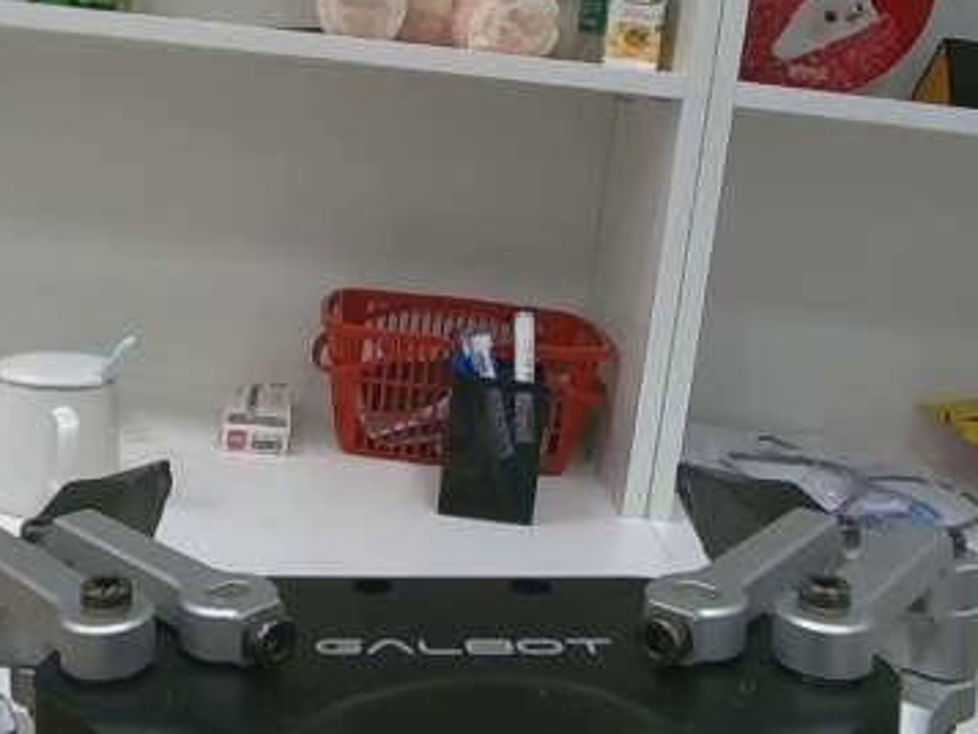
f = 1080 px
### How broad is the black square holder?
70 mm.

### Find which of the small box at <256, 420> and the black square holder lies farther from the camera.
The small box.

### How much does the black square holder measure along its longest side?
110 mm.

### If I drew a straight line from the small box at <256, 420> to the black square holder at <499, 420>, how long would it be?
226 mm.

